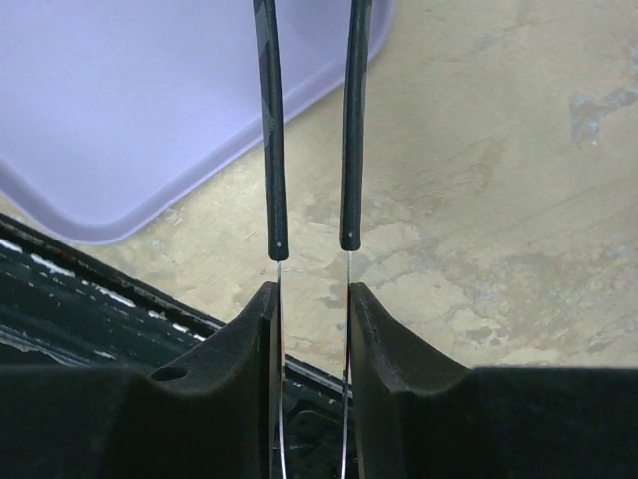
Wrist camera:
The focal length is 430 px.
Prompt: What is the depth value of the surface at (236, 219) in centimeters? Number only.
Response: 26.2

Prompt: Which one is deeper in the image, the surface at (224, 77) or the surface at (271, 49)?
Response: surface at (224, 77)

Prompt: Checking: how far is the surface at (210, 361) from my camera right now in centimeters? Number only.
Response: 8.1

